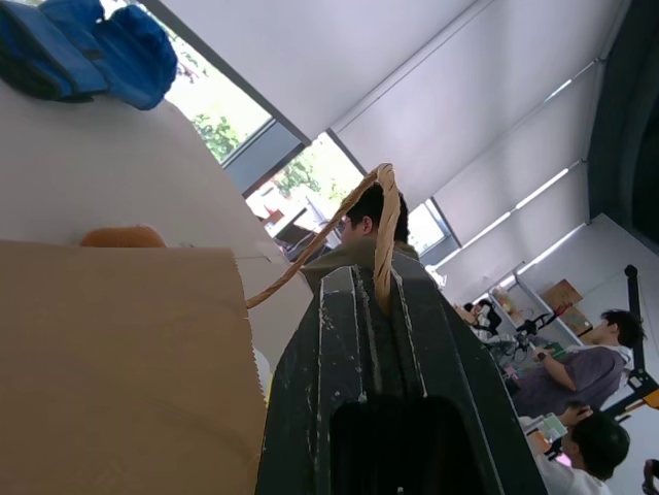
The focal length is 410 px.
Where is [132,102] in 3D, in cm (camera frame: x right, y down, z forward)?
(-30.3, -22.4, 61.9)

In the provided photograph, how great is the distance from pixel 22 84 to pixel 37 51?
43mm

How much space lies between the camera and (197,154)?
79.9cm

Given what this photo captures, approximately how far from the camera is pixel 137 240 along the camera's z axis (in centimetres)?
32.9

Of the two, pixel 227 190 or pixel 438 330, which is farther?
pixel 227 190

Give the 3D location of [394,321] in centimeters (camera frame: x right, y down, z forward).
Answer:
(1.1, 1.2, 6.8)

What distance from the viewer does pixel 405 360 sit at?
0.200ft

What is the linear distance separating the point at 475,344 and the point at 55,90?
54.5 cm

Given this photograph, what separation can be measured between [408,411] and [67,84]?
555 mm

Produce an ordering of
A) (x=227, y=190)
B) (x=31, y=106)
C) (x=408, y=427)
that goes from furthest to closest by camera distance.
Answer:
(x=227, y=190)
(x=31, y=106)
(x=408, y=427)

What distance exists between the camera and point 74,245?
0.34m

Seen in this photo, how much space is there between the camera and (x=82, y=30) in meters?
0.56

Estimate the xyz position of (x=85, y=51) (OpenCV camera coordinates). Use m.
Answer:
(-0.317, -0.257, 0.522)

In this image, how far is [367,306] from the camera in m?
0.07

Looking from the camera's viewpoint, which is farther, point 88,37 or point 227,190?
point 227,190

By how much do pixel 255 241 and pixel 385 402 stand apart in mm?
689

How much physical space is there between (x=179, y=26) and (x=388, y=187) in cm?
108.6

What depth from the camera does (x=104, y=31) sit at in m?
0.61

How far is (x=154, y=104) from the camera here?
68.7cm

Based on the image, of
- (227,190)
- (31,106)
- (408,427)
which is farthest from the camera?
(227,190)

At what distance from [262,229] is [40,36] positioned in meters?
0.45

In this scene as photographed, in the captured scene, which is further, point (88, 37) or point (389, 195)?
point (88, 37)

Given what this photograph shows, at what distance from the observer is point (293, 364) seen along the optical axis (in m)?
0.06
